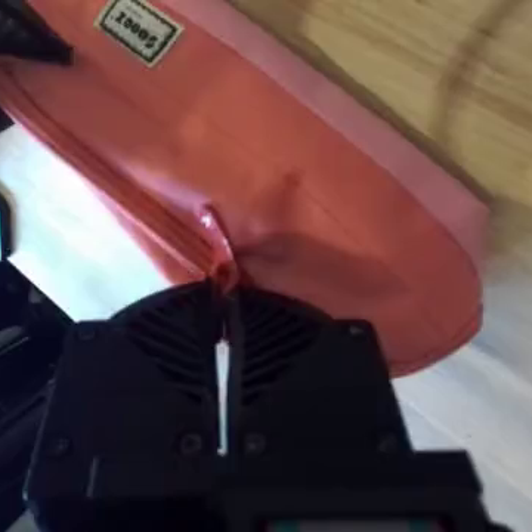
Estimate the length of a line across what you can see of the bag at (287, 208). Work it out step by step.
Physical size ~ 19.4 cm
Endpoints: (74, 47), (464, 342)
Apparent size = sqrt((464 - 74)**2 + (342 - 47)**2) = 489 px
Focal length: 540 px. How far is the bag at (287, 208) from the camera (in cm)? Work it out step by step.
Depth = focal length * physical size / apparent size = 540 * 19.4 / 489 = 21.4 cm
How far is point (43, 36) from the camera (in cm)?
22.0
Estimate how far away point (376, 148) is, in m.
0.20
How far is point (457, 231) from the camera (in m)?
0.18
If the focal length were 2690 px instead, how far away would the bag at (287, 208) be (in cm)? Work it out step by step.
Depth = focal length * physical size / apparent size = 2690 * 19.4 / 489 = 106.7 cm
